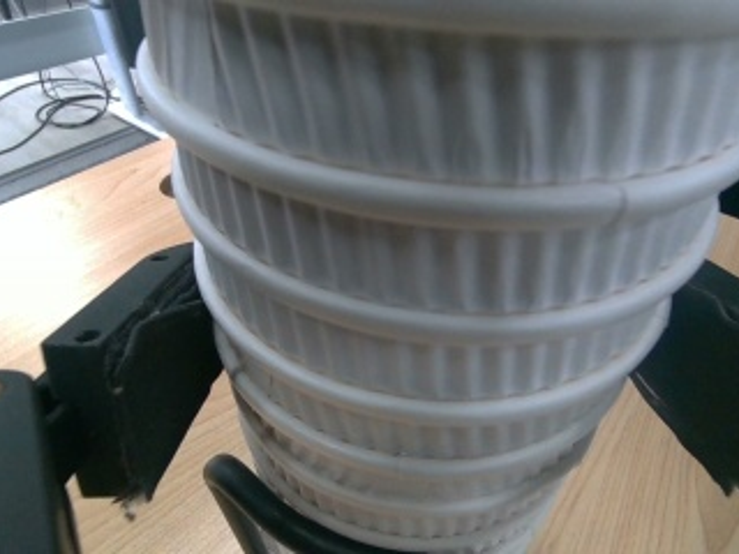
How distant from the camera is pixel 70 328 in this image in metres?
0.071

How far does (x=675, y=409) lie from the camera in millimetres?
83

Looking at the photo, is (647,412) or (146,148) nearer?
(647,412)

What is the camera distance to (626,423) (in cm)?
25.7

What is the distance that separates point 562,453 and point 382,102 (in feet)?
0.190

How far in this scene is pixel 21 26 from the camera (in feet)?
4.704

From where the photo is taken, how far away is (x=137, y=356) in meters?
0.072

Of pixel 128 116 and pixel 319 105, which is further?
pixel 128 116

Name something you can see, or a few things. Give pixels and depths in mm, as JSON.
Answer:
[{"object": "cups", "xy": [453, 287], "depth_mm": 44}]

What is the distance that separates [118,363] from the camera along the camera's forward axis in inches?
2.75

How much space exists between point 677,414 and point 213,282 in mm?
78

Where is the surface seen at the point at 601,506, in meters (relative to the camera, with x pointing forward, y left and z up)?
(0.224, -0.107, -0.105)

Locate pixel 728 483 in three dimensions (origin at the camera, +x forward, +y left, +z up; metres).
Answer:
(0.075, -0.056, -0.032)

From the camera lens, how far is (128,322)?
7.3 cm

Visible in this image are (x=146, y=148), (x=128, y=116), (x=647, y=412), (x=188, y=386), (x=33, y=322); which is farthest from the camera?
(x=128, y=116)

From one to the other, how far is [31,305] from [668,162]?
1.181 ft

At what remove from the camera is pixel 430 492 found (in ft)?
0.226

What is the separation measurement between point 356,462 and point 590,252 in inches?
1.54
